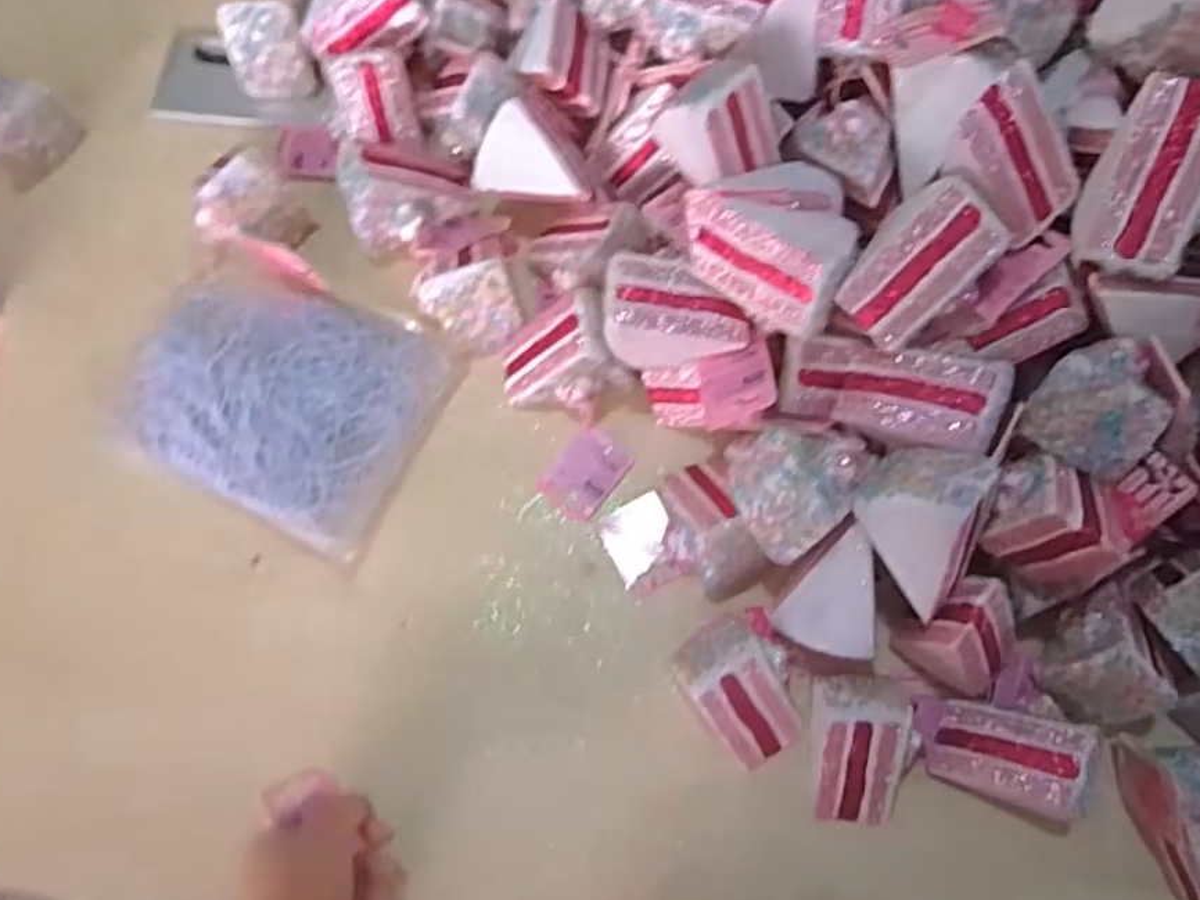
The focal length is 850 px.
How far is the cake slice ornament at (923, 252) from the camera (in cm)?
49.0
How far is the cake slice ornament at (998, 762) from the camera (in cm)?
51.4
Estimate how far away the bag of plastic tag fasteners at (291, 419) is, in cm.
58.5
